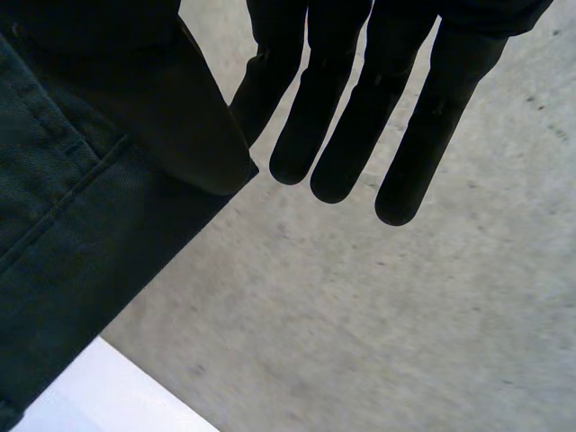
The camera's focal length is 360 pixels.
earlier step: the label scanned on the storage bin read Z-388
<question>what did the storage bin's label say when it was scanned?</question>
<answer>the bin's label read Z-388.</answer>
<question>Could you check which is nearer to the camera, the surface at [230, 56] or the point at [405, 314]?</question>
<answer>The point at [405, 314]</answer>
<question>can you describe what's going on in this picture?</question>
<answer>a black robot hand reaches in from the top over a speckled grey surface. dark stitched fabric fills the left side, and there's something flat and white in the bottom left corner.</answer>
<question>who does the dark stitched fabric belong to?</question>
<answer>i can't tell who owns it from the photo.</answer>
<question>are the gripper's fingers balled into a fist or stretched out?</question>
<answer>mostly stretched out</answer>
